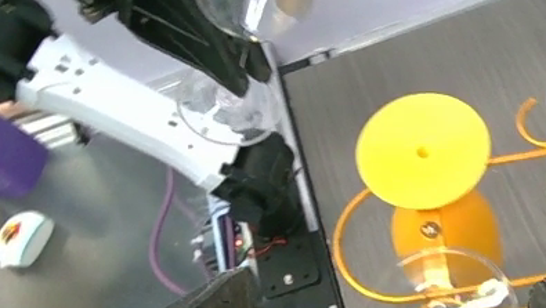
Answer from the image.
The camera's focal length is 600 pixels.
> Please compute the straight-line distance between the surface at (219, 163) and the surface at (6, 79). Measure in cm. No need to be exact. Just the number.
19
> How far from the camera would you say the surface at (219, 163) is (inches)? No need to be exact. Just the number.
24
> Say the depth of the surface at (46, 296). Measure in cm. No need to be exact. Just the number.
81
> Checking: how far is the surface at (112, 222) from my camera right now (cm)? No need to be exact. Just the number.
84
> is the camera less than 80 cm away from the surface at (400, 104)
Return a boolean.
true
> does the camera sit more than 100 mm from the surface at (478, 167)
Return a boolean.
true
